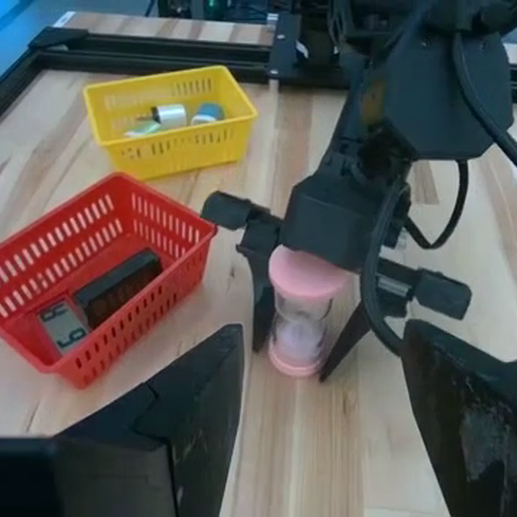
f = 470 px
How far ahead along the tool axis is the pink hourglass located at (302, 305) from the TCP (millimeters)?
~155 mm
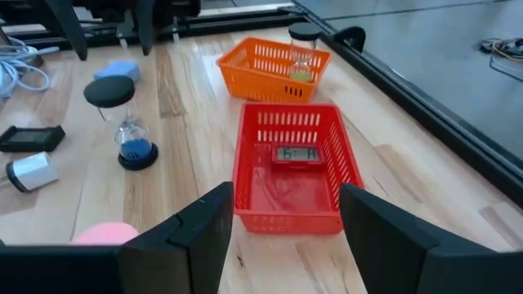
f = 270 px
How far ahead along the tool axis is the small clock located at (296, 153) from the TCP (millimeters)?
~198 mm
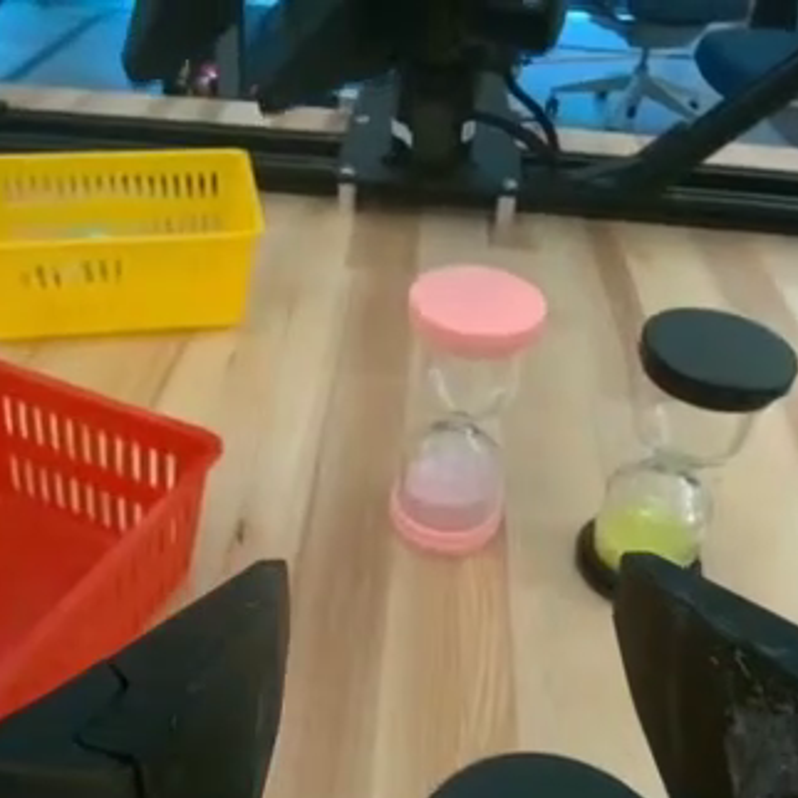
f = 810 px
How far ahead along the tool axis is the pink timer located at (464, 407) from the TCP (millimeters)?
~166 mm
